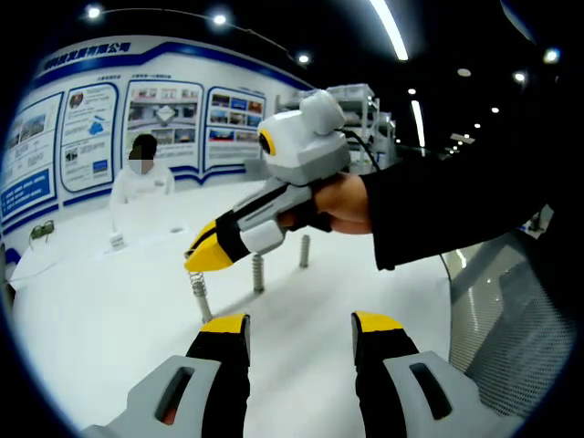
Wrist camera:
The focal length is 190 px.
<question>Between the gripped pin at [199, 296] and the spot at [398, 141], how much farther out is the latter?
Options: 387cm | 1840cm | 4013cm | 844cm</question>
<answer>387cm</answer>
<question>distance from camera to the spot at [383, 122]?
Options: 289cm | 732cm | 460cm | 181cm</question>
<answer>289cm</answer>
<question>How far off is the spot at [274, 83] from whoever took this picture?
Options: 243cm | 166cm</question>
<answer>243cm</answer>
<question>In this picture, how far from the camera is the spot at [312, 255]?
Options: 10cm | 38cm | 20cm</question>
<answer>38cm</answer>
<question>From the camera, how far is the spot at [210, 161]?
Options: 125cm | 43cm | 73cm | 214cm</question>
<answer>214cm</answer>
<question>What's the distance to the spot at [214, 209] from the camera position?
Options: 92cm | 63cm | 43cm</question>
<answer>63cm</answer>
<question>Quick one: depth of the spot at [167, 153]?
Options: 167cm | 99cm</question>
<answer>167cm</answer>
